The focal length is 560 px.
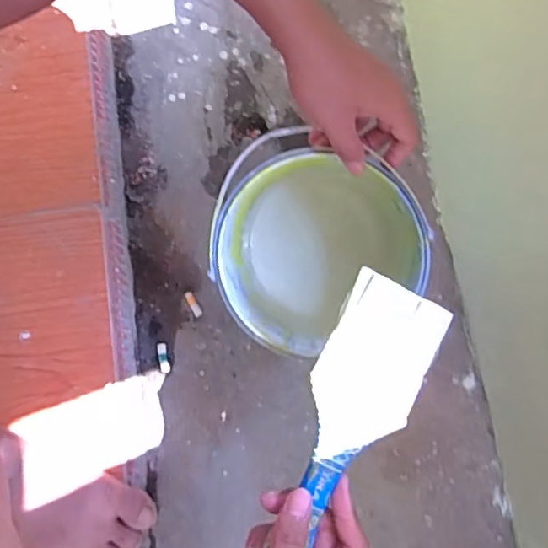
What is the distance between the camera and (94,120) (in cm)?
63.0

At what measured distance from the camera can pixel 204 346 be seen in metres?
0.66

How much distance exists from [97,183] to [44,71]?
153 millimetres

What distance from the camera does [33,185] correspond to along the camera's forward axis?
0.63 meters

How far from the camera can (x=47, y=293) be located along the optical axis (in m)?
0.62

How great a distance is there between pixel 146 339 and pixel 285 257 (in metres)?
0.19

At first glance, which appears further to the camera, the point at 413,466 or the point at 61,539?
the point at 413,466

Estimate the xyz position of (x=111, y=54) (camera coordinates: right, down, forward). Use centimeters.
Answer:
(-20.3, -27.3, 66.4)

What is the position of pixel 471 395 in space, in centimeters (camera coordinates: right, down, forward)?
(22.0, 13.3, 66.3)

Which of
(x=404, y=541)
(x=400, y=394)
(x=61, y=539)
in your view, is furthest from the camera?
(x=404, y=541)

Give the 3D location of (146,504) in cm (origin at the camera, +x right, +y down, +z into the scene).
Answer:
(-13.4, 23.6, 61.9)

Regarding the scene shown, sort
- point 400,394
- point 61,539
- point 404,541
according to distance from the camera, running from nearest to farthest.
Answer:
point 400,394
point 61,539
point 404,541

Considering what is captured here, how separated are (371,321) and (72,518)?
375 millimetres

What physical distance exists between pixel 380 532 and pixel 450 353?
204 mm

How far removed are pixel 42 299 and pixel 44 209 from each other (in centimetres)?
10.1

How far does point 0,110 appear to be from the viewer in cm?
62.7

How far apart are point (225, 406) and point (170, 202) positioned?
0.24 meters

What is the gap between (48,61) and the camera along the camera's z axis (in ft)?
2.07

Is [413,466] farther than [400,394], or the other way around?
[413,466]

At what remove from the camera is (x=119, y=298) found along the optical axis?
0.63 m

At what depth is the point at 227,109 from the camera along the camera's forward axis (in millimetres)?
683

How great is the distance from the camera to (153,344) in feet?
2.16
